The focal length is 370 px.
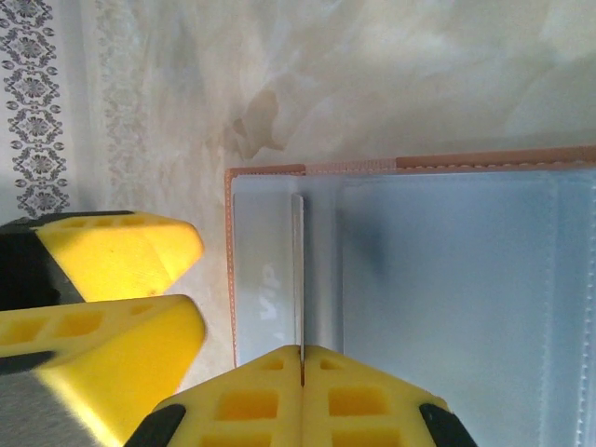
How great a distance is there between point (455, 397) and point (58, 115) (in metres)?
0.70

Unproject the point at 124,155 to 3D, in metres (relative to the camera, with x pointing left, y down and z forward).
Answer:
(0.185, -0.077, 0.388)

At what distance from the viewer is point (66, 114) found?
0.60 m

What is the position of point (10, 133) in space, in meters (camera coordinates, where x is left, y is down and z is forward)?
(0.445, -0.145, 0.561)

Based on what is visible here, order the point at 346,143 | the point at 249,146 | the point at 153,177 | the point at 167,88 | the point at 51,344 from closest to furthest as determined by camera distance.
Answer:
the point at 51,344 → the point at 346,143 → the point at 249,146 → the point at 167,88 → the point at 153,177

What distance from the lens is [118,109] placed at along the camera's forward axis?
15.48 inches

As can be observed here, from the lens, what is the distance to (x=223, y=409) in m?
0.07

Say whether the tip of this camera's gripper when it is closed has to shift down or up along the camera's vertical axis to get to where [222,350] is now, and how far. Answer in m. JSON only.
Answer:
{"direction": "down", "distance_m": 0.038}

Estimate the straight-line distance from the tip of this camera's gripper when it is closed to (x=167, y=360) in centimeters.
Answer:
3.5

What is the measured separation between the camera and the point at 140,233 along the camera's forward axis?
5.97 inches

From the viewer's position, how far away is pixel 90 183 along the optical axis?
2.064 ft

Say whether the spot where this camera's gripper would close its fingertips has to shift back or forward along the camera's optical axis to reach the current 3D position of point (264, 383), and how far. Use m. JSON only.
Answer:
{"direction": "back", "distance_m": 0.022}

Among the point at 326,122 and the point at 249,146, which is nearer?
the point at 326,122

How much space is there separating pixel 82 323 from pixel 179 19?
0.675 ft

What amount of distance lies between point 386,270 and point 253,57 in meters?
0.11

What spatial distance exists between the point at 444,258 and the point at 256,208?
0.296 ft

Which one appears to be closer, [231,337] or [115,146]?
[231,337]

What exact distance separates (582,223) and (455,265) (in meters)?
0.03

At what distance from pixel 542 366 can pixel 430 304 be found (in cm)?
2.5

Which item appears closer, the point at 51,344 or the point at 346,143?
the point at 51,344

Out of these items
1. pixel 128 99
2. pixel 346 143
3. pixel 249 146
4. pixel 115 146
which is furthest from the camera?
pixel 115 146

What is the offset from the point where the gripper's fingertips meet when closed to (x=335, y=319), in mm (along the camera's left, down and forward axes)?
(-12, -5, 26)

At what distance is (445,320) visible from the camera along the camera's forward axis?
0.09 meters

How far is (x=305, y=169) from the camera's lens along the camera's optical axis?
0.448ft

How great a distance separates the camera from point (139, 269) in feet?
0.51

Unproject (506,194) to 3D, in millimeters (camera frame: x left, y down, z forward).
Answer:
(-42, -7, 73)

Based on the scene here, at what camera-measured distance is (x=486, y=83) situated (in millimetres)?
81
